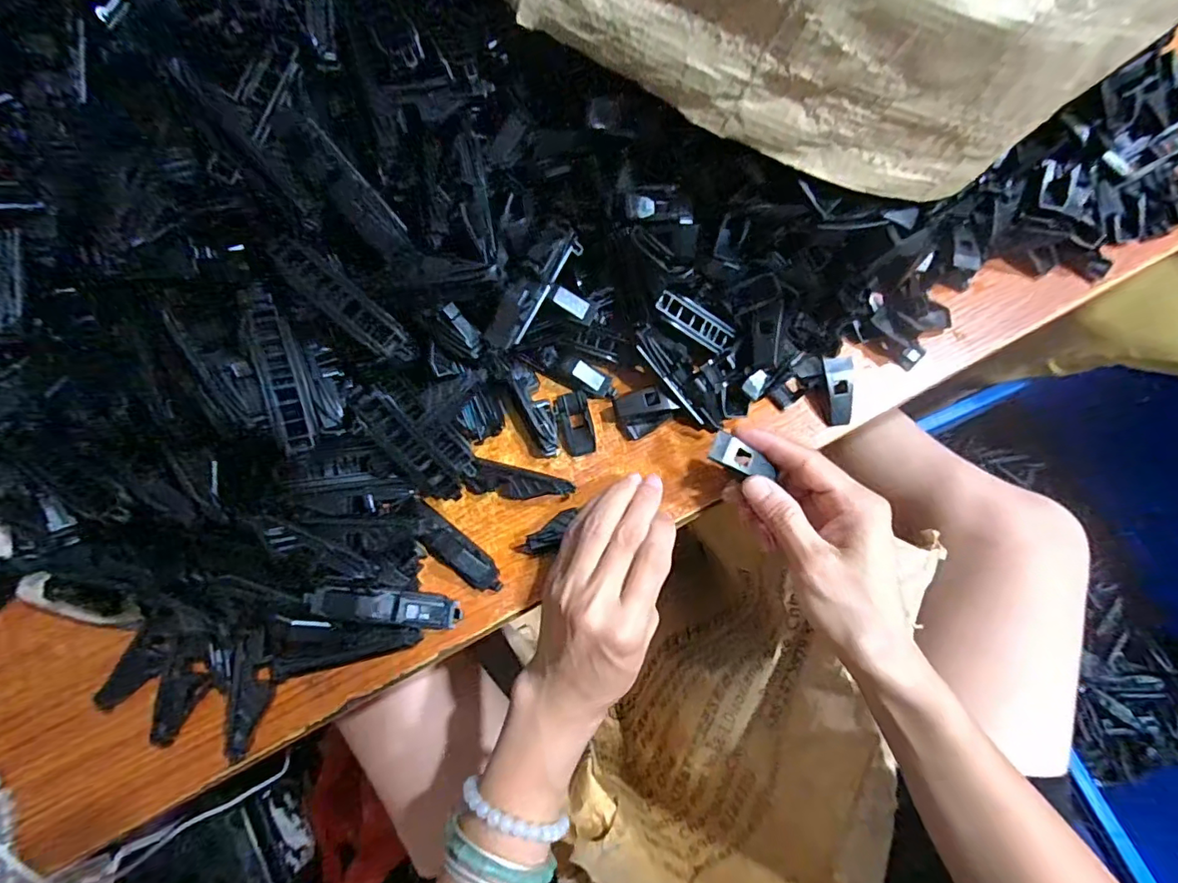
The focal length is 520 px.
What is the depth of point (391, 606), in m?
0.281
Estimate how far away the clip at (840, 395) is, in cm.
32.3
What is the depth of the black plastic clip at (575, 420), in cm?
33.2
